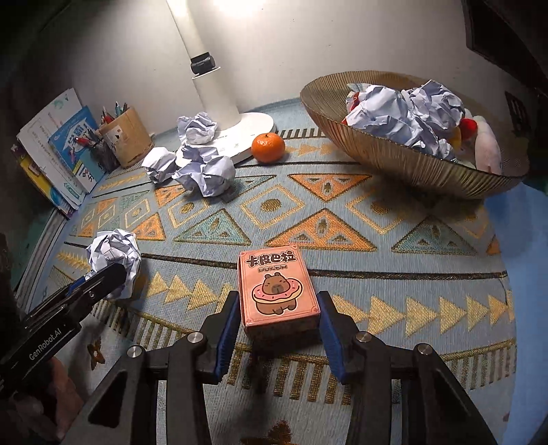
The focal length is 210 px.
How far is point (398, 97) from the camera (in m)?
0.109
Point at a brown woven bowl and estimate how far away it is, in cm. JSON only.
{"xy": [322, 98], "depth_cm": 21.6}
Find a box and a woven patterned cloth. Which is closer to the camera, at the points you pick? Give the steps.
Box: at (278, 302), depth ≈ 10.8 cm
Woven patterned cloth: at (411, 263), depth ≈ 13.2 cm
Depths: 10.8 < 13.2
Closer: box
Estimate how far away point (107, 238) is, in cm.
13.6
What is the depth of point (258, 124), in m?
0.270
